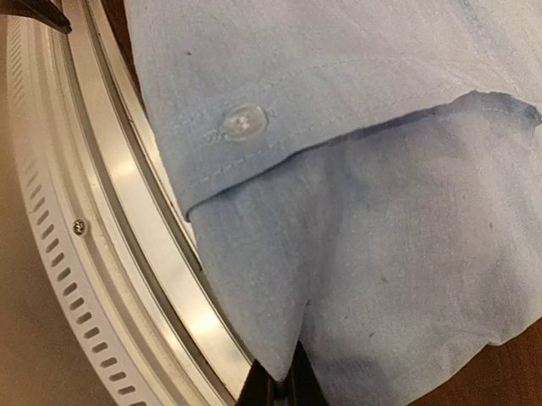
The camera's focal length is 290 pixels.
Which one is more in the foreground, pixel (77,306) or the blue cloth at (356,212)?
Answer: blue cloth at (356,212)
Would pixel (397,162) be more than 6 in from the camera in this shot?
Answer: no
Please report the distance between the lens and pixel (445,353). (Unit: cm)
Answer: 10.3
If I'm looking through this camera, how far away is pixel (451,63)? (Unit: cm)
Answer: 11.5
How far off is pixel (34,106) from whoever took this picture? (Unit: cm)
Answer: 17.0
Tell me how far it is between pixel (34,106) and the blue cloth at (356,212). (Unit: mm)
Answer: 253
